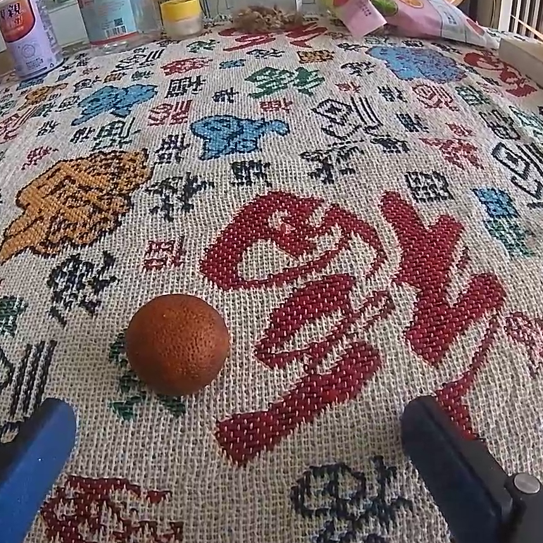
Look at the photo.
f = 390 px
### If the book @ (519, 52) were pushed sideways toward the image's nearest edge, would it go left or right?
Right

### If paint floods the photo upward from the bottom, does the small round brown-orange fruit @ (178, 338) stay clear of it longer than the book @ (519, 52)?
No

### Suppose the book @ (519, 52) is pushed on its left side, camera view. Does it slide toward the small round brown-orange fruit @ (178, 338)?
No

